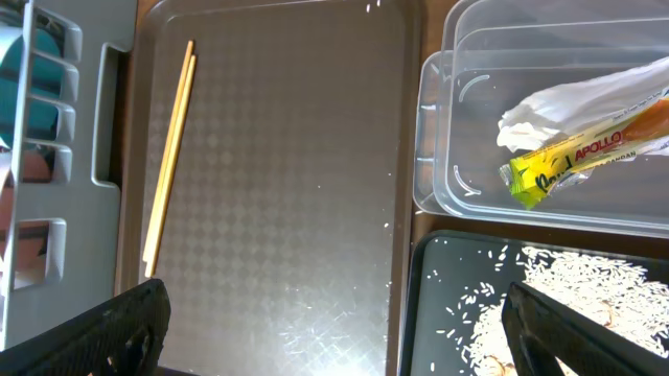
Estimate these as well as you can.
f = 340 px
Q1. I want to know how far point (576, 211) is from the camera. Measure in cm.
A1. 26.4 centimetres

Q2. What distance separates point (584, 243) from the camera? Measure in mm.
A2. 265 millimetres

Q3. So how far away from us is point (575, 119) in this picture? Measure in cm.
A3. 24.6 centimetres

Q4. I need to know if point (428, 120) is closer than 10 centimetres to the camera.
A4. no

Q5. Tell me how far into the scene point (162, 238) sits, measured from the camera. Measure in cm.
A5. 36.3 centimetres

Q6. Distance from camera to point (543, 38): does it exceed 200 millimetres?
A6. yes

